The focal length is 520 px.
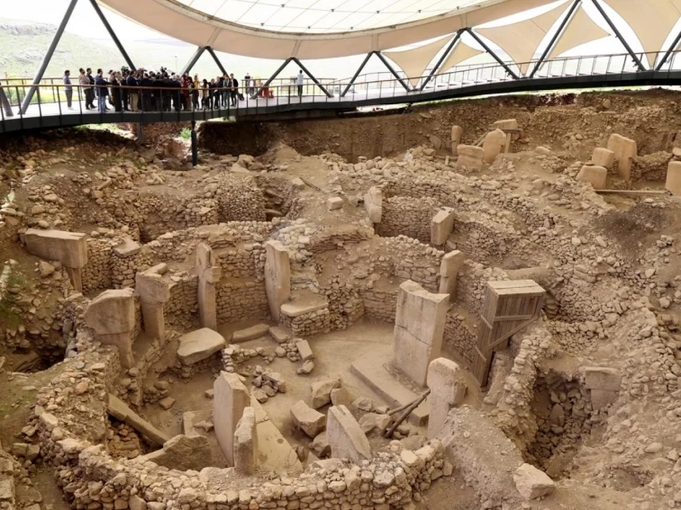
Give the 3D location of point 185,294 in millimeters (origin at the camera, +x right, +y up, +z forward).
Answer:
(-3318, -845, 11055)

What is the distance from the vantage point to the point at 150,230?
524 inches

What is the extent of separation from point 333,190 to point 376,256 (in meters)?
3.01

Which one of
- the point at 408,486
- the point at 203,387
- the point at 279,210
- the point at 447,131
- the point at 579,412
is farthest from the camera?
the point at 447,131

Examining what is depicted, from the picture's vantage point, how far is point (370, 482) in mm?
6093

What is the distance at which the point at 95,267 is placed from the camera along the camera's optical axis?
431 inches

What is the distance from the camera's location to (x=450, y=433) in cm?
679

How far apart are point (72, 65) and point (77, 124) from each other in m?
7.14

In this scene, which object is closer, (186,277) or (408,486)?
(408,486)

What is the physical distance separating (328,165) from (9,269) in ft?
31.3

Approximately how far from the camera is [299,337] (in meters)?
11.2

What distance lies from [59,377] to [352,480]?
4696mm

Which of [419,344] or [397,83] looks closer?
[419,344]

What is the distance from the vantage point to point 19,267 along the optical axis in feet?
32.5

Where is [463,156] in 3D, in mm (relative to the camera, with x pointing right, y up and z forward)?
(3918, 3132, 16575)

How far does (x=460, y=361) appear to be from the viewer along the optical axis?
35.5ft

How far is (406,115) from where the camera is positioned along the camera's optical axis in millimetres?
23380

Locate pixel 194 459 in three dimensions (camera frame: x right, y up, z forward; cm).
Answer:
(-209, -292, 741)

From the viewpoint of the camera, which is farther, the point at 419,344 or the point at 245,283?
the point at 245,283

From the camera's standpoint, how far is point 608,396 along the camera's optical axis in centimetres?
801

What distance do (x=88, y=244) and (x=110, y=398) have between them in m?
4.08

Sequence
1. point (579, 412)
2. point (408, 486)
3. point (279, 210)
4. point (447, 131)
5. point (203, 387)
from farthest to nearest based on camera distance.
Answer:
point (447, 131) > point (279, 210) > point (203, 387) > point (579, 412) > point (408, 486)

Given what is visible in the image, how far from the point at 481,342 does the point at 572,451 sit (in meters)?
2.43
